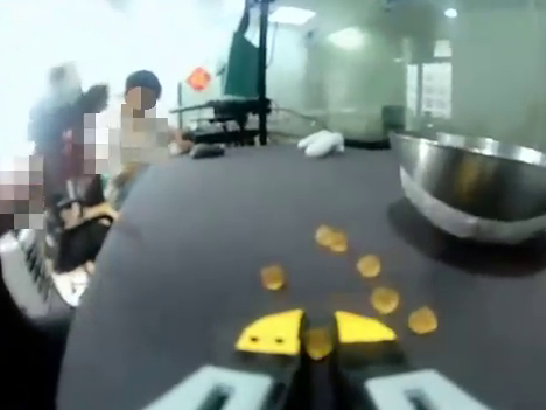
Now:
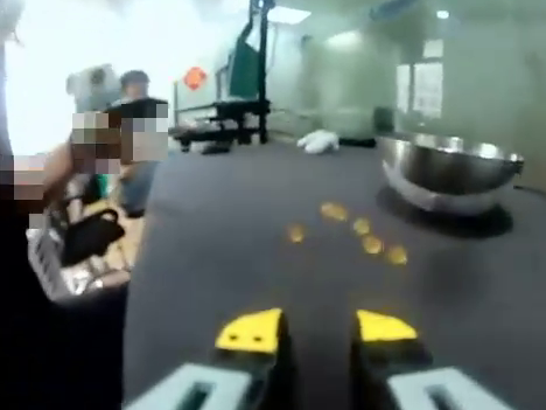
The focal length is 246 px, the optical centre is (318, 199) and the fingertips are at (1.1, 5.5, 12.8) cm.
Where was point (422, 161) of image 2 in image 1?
[451, 165]
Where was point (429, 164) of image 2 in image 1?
[460, 168]
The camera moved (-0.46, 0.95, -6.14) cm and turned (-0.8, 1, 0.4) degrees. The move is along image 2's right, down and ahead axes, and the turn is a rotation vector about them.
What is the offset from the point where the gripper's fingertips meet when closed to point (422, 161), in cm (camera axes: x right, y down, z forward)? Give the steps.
Match in image 1: (451, 165)
Lens distortion: too large to triangulate
Depth by eye ~ 22.4 cm
Right of the camera ~ 10.2 cm
Down from the camera ~ -3.7 cm
From the fingertips = (right, down, depth) - fingertips = (10.2, -3.7, 22.4) - (1.1, 5.5, 12.8) = (9.1, -9.2, 9.6) cm
Between the fingers? no
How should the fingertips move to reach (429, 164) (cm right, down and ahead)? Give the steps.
Match in image 1: (460, 168)
Lens distortion: too large to triangulate
Depth by eye ~ 21.9 cm
Right of the camera ~ 10.8 cm
Down from the camera ~ -3.5 cm
From the fingertips = (right, down, depth) - fingertips = (10.8, -3.5, 21.9) - (1.1, 5.5, 12.8) = (9.7, -9.0, 9.1) cm
Between the fingers? no
